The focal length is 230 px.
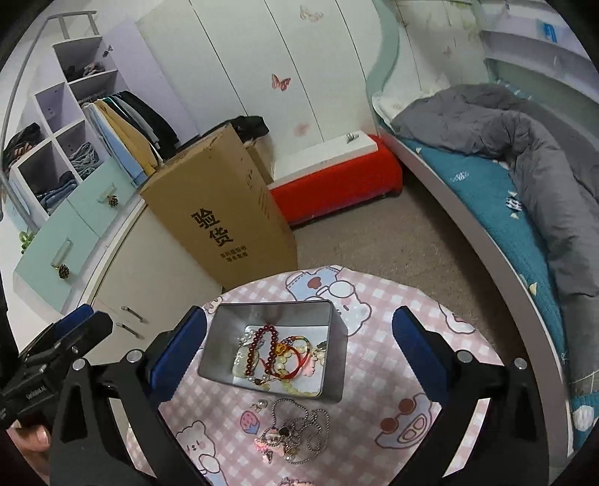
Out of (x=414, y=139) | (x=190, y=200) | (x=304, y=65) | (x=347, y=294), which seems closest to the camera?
(x=347, y=294)

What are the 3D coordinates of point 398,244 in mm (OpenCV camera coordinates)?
(533, 3, 1163)

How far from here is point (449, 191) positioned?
75.3 centimetres

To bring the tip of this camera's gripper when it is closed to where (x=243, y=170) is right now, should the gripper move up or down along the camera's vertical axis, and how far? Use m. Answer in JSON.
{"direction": "up", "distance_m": 0.355}

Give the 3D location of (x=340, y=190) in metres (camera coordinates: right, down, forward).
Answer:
(0.242, -0.316, 1.325)

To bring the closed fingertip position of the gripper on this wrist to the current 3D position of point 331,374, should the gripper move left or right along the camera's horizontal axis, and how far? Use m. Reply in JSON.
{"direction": "right", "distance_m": 0.027}

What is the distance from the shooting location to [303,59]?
1.065 m

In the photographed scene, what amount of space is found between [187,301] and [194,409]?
2.838 feet

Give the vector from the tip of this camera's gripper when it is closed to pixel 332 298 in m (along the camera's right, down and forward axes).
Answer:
(0.041, 0.032, 0.156)

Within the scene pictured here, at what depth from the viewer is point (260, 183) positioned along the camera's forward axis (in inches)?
44.50

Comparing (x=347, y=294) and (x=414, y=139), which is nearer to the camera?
(x=347, y=294)

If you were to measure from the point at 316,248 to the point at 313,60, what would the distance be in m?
1.173

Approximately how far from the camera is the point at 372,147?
3.924 feet

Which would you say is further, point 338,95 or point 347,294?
point 338,95

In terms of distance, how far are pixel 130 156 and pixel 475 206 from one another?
1.482m

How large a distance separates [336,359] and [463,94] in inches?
57.84

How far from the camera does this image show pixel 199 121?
1.274 metres

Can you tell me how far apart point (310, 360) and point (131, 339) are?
2.497 feet

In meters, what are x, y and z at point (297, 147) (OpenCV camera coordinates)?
(-0.013, -0.657, 1.479)

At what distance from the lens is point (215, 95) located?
3.835 feet

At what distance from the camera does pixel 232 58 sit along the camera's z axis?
1.018m

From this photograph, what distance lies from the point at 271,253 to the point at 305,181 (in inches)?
17.63

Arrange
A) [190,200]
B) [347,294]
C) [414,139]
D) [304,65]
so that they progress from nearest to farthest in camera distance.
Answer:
[347,294] → [190,200] → [414,139] → [304,65]

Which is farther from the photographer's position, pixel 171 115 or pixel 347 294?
pixel 171 115

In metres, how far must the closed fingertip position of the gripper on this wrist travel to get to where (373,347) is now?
0.147

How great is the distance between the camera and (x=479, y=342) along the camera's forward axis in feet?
0.571

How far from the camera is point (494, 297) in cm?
73.0
